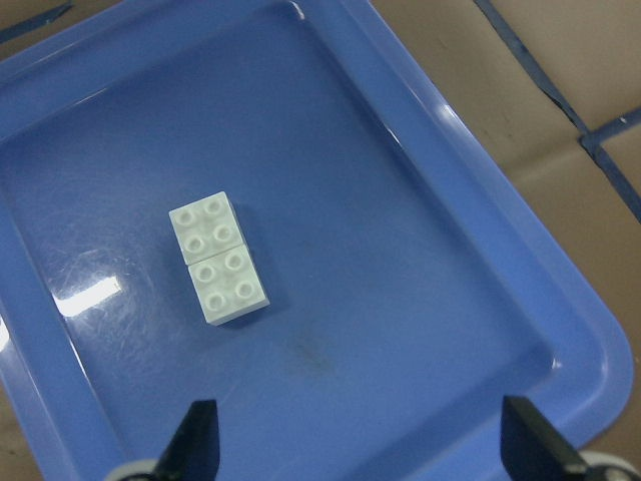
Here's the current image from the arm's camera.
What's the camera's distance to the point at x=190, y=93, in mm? It's about 291 millimetres away.
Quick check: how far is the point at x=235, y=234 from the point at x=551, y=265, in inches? Close to 6.4 inches.
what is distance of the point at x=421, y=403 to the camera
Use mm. Maybe 241 millimetres.
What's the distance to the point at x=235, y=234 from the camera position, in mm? It's 245 millimetres away.
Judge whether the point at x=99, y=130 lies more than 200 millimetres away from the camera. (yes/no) yes
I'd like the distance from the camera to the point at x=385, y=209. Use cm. I'd estimate 26.9 centimetres.
